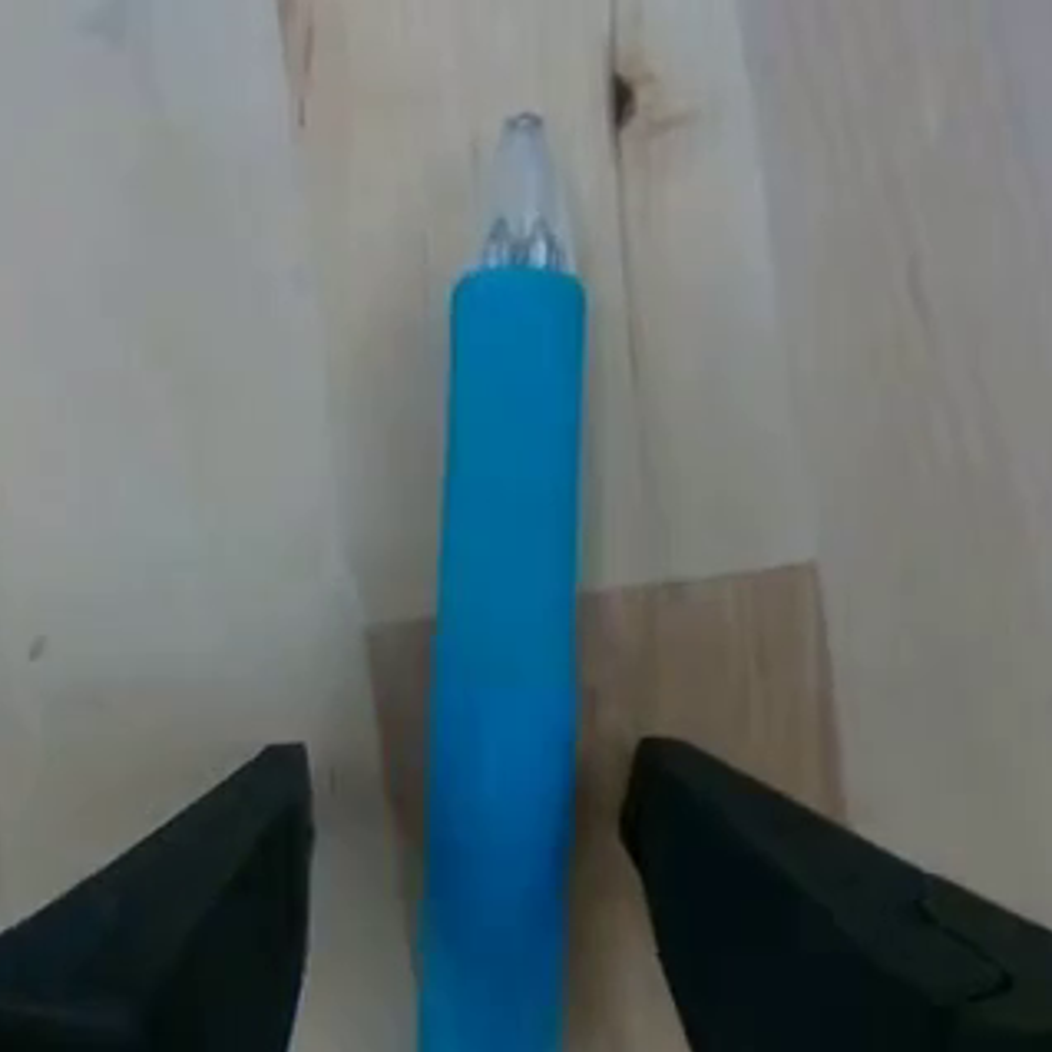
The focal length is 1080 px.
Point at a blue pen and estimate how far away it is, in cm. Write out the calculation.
Position in the image: (507, 630)
Edges: (436, 650), (574, 658)
Span in pixels = √((574 − 436)² + (658 − 650)²) = 138 px
Physical span ≈ 1.2 cm
Distance from the camera = focal length × physical span / span in pixels = 1080 × 1.2 / 138 = 9.4 cm
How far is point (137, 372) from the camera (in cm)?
9.7
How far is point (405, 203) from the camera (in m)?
0.094
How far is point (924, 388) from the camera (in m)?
0.091
